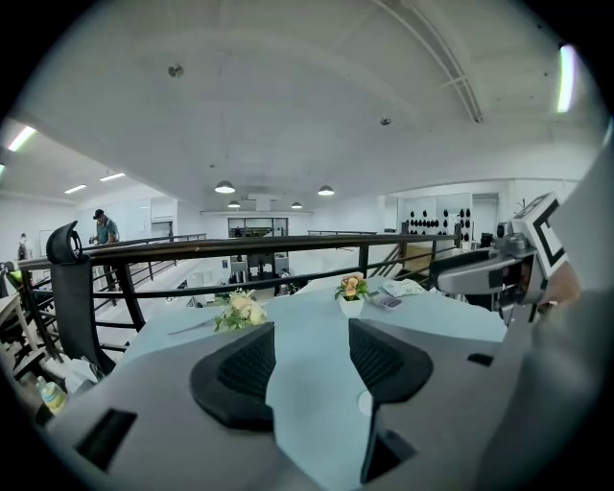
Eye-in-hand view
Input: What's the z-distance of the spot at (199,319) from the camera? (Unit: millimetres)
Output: Roughly 395 mm.
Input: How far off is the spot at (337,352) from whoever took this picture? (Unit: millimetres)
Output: Roughly 312 mm.
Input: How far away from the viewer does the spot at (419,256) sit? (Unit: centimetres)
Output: Roughly 134.8 cm.
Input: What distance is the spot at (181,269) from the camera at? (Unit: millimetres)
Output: Roughly 3146 mm.
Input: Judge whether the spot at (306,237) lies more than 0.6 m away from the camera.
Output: Yep.
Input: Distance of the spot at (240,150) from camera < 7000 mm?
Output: Yep.
